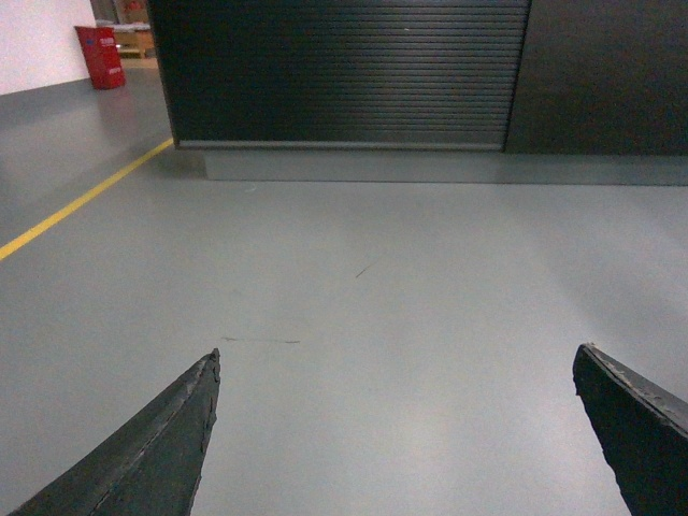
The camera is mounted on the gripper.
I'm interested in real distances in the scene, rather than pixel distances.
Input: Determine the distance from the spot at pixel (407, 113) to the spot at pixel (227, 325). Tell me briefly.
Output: Roughly 1.07 m.
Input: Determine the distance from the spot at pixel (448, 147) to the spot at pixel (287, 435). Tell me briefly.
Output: Roughly 1.30 m.
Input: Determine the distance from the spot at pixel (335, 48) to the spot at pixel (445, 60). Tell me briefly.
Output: Roughly 0.39 m.
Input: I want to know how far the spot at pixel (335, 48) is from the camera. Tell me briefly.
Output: Around 1.53 m.
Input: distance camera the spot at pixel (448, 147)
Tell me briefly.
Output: 1.69 m.
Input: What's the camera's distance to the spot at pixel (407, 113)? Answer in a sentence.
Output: The camera is 1.63 m from the spot at pixel (407, 113).
